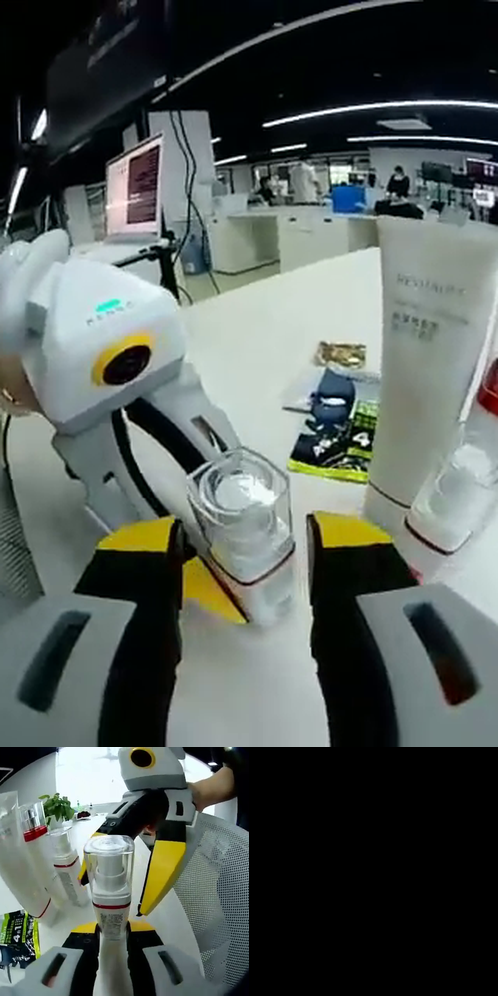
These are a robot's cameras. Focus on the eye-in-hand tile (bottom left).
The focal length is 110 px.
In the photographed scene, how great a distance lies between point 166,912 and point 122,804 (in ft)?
0.554

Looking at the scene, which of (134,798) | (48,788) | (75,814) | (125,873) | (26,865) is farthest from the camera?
(48,788)

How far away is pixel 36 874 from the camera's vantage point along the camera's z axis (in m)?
0.104

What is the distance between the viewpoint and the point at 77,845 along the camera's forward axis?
383 mm

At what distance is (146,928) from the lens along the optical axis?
90 mm

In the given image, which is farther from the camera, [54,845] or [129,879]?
[54,845]

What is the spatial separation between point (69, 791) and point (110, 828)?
2523 millimetres

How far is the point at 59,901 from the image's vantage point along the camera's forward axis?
0.522 ft

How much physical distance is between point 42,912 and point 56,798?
40.05 inches

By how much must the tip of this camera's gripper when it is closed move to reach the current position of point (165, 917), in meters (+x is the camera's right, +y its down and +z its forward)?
(0.083, 0.020, 0.030)

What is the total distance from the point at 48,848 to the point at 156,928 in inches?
7.39

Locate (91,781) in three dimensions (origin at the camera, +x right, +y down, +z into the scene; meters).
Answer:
(-0.620, -1.876, 1.630)

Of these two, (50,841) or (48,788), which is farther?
(48,788)

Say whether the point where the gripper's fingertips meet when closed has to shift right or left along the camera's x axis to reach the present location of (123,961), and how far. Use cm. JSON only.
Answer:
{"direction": "right", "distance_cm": 2.0}

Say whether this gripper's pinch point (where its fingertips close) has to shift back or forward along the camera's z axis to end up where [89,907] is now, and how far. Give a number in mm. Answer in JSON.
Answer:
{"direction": "forward", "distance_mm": 42}

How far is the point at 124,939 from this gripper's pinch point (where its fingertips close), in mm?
43

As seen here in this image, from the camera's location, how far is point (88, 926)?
9.1 cm

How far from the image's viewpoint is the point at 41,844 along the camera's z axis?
4.19 inches

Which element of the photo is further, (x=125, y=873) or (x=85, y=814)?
(x=85, y=814)

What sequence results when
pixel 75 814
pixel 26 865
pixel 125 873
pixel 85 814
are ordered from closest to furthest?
pixel 125 873, pixel 26 865, pixel 75 814, pixel 85 814

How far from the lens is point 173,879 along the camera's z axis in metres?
0.066

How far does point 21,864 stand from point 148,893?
0.124 m

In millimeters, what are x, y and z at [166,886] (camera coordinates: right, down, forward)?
(26, 9, 64)

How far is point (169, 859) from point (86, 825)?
80.1cm

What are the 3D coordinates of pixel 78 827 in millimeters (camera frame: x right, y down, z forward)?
(-322, -322, 695)

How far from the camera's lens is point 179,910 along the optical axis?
6.39 inches

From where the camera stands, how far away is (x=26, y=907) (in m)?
0.088
